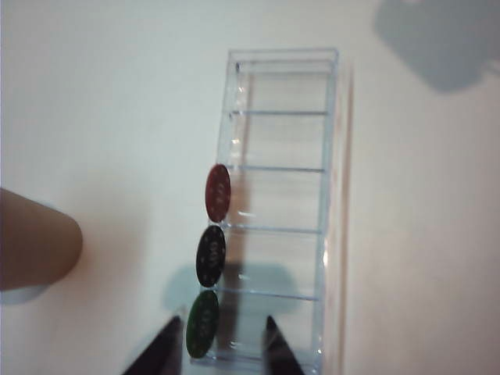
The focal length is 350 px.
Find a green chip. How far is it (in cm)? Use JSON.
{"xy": [203, 333], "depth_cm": 20.9}
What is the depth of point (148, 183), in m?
0.262
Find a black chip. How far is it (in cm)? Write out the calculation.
Location: (210, 255)
Edges: (209, 287), (212, 225)
Apparent size = √((212 - 209)² + (287 - 225)²) = 62 px
Physical size ≈ 3.8 cm
Distance = focal length · physical size / apparent size = 350 · 3.8 / 62 = 21.5 cm
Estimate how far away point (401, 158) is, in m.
0.237
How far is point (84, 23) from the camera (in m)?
0.306
